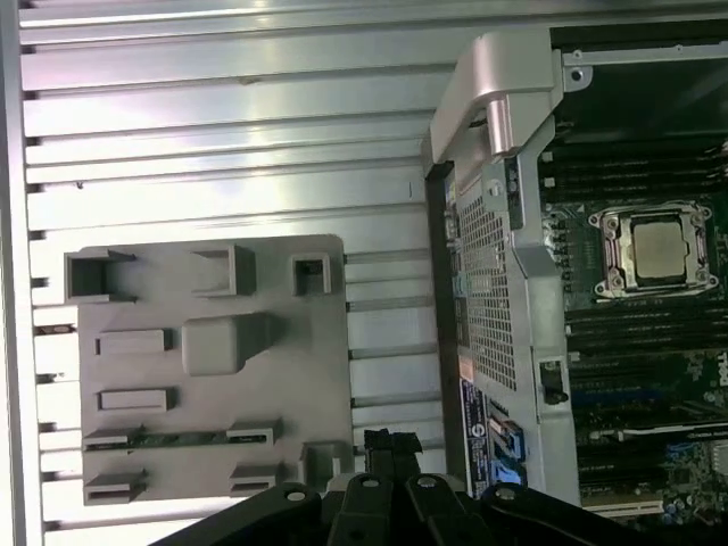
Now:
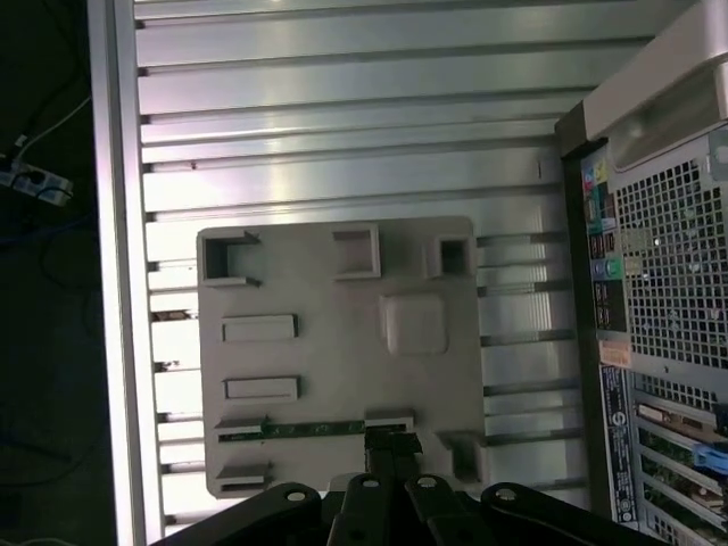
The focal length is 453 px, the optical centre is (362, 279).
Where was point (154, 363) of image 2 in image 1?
[37, 375]
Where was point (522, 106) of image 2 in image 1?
[395, 128]
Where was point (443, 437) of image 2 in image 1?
[306, 447]
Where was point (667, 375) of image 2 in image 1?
[487, 392]
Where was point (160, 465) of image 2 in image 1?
[42, 473]
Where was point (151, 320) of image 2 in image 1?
[35, 334]
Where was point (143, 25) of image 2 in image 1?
[33, 50]
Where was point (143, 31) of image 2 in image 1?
[32, 55]
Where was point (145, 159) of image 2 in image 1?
[29, 180]
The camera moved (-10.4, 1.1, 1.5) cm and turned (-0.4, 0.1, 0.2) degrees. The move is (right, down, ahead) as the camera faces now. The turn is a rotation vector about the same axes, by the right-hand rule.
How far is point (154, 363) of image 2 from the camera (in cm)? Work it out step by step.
In image 1: (37, 375)
Lens distortion: small
Corrected for the turn = (37, 375) rotated by (0.4, -0.1, -0.2) degrees = (37, 373)
Disparity in x = 37 - 154 = -117 px
Pixels from centre = 37 - 362 = -325 px
Depth = (focal length × move right - pixels from centre × move ahead) / disparity = (453 × (-10.4) - (-325) × 1.5) / (-117) = (-4711.2 - (-487.5)) / (-117) = -4223.7 / (-117) = 36.1 cm
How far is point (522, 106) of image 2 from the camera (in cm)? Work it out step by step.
In image 1: (395, 128)
Lens distortion: small
Corrected for the turn = (395, 128) rotated by (0.4, -0.1, -0.2) degrees = (394, 124)
Disparity in x = 394 - 522 = -128 px
Pixels from centre = 394 - 362 = 32 px
Depth = (focal length × move right - pixels from centre × move ahead) / disparity = (453 × (-10.4) - 32 × 1.5) / (-128) = (-4711.2 - 48) / (-128) = -4759.2 / (-128) = 37.2 cm
